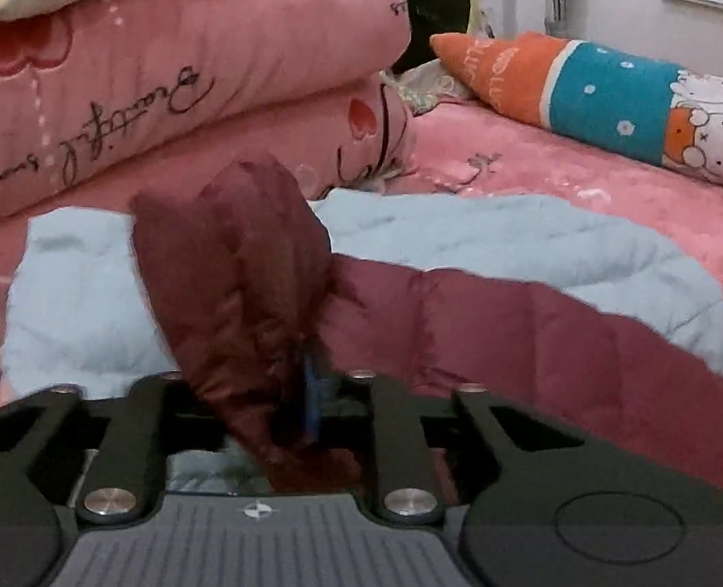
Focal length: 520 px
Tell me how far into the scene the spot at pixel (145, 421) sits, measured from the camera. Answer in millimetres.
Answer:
82
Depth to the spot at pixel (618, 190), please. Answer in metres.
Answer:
0.635
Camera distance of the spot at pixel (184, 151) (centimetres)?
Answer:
43.3
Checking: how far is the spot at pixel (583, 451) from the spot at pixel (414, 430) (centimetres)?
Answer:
3.0
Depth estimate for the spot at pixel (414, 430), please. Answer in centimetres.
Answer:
8.6
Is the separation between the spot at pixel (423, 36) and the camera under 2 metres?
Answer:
Yes
